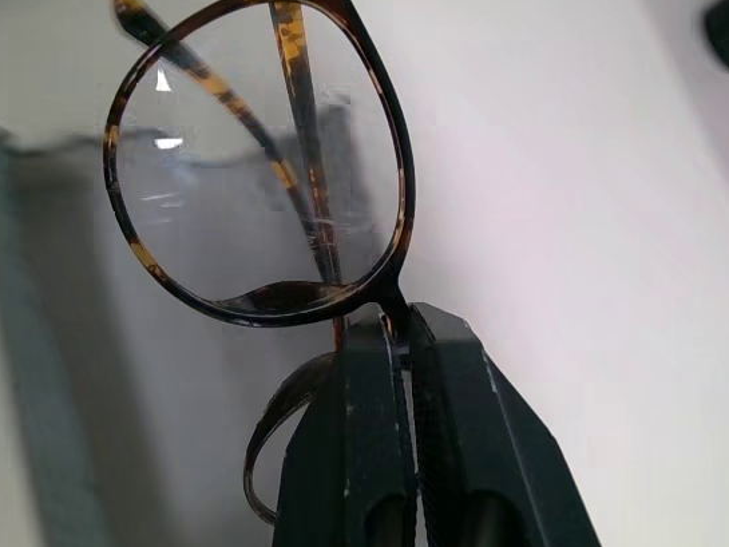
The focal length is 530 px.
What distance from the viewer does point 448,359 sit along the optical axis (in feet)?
0.243

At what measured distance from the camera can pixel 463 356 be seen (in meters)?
0.075

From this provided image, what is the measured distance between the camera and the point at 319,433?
6.6cm

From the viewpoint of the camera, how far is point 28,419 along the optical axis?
5.41 inches

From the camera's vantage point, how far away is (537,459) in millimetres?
64

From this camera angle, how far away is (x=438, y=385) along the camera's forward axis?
0.071 m

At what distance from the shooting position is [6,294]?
14.7cm

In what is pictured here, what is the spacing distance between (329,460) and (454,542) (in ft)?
0.059

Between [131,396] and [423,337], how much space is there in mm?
113

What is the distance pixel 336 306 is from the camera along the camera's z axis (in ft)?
0.341

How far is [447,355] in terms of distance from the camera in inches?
2.95

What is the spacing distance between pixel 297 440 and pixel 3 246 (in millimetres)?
132

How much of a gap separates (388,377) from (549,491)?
24mm

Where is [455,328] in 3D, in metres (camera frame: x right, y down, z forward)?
(0.014, 0.009, 0.083)

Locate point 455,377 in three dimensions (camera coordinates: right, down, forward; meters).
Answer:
(0.012, 0.014, 0.071)

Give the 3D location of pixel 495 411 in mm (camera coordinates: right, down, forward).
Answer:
(16, 17, 67)

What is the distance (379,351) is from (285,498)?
25 millimetres
